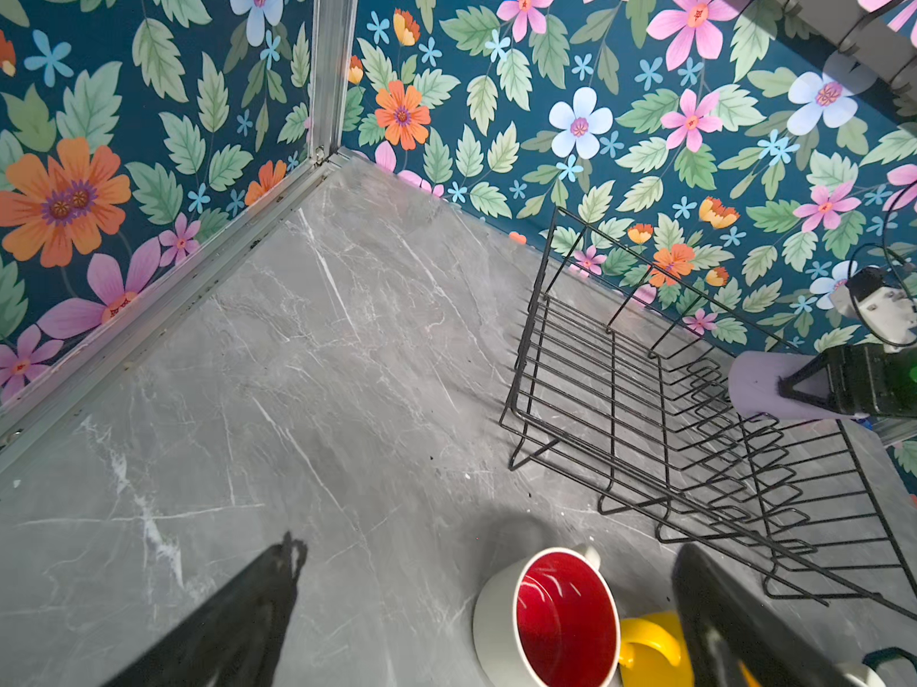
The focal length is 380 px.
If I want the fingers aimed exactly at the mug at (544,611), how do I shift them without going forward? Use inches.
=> right 2.1, down 9.9
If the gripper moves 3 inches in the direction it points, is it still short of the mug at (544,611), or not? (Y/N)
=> Y
